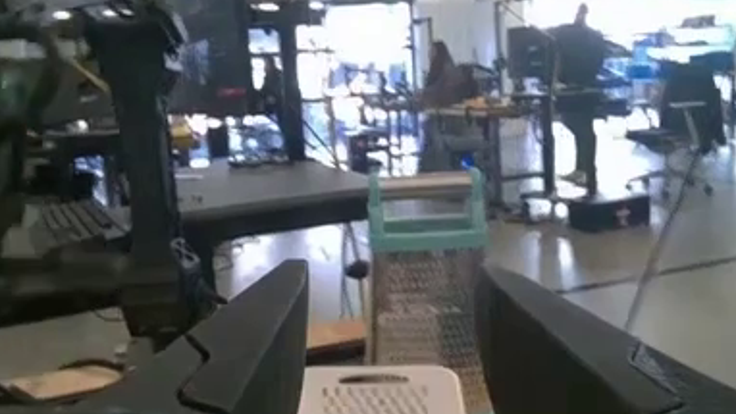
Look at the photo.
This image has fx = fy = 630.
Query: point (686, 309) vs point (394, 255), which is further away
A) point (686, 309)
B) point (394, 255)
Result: A
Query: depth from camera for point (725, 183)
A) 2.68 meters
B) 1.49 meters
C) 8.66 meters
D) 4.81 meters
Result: D
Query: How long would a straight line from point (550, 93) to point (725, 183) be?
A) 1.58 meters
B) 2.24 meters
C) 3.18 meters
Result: A
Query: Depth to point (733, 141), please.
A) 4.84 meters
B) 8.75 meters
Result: A
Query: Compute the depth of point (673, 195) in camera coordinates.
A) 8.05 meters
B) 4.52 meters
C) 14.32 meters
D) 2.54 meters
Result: B
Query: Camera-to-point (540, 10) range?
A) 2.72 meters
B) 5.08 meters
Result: B
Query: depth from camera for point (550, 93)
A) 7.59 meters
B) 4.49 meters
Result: B
